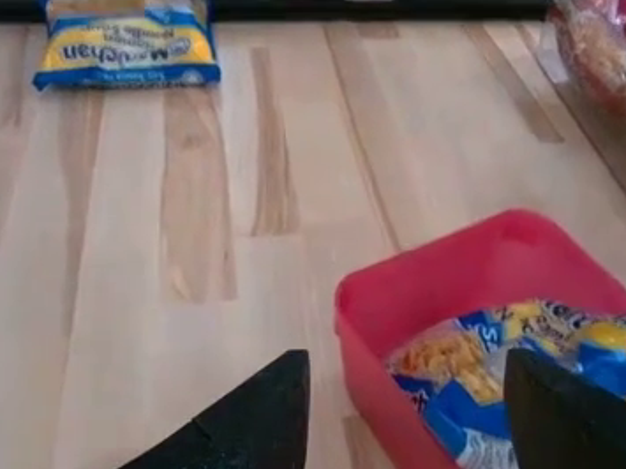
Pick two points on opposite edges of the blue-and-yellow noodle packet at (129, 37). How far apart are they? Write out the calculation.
True size: about 12.0 cm
Endpoints: (49, 39), (211, 36)
Size in the image = sqrt((211 - 49)^2 + (39 - 36)^2) = 162 px
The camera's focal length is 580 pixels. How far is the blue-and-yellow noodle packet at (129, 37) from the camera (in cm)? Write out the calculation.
Distance from the camera = focal length * true size / size in the image = 580 * 12.0 / 162 = 43.0 cm
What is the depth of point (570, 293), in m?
0.286
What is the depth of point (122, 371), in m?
0.286
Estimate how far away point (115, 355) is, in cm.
29.0
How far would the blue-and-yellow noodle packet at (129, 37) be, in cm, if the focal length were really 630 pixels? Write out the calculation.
Distance from the camera = focal length * true size / size in the image = 630 * 12.0 / 162 = 46.7 cm
